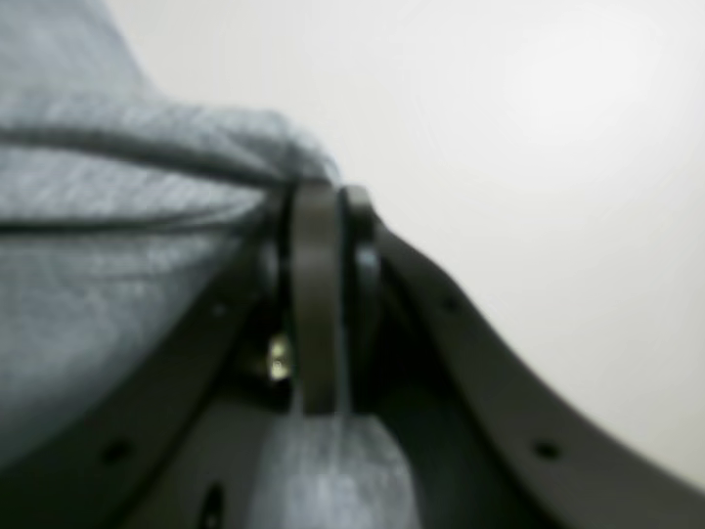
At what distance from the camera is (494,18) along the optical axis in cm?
16.8

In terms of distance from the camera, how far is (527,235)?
6.82 inches

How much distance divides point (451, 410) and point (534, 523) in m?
0.020

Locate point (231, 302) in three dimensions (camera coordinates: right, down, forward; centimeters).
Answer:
(-2.0, 0.6, 8.6)

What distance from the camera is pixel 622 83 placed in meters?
0.171

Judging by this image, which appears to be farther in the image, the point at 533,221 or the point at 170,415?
the point at 533,221

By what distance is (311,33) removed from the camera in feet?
0.545

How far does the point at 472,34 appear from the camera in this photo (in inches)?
6.62

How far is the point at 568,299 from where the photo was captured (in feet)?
0.575

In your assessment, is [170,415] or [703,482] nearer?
[170,415]

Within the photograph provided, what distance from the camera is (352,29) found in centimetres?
16.7

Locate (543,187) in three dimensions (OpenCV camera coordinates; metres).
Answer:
(0.061, -0.025, 0.172)

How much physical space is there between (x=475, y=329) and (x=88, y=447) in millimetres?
53

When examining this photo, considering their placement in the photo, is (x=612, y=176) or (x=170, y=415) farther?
(x=612, y=176)

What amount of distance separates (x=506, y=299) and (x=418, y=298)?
97 millimetres

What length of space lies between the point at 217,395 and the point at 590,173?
0.483ft

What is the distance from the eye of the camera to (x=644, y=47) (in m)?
0.171

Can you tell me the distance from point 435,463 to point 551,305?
0.370ft

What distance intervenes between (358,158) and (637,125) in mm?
89

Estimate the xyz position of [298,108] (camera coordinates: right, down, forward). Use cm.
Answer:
(-1.7, -4.9, 16.7)

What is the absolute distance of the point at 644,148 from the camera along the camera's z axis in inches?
6.81
